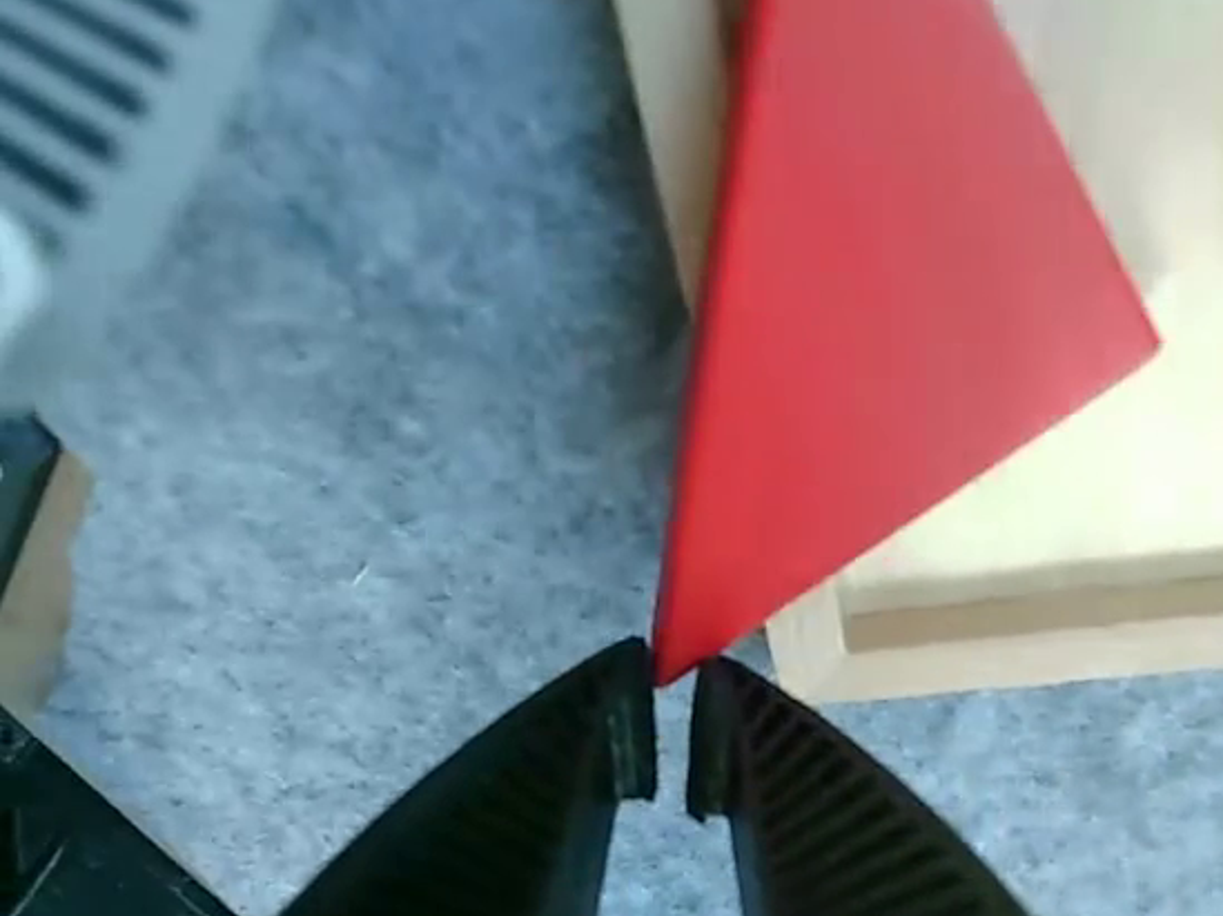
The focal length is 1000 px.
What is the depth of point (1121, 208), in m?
0.107
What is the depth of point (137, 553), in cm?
14.4
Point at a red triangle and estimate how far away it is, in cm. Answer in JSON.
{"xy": [892, 284], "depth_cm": 10.9}
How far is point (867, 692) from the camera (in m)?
0.145
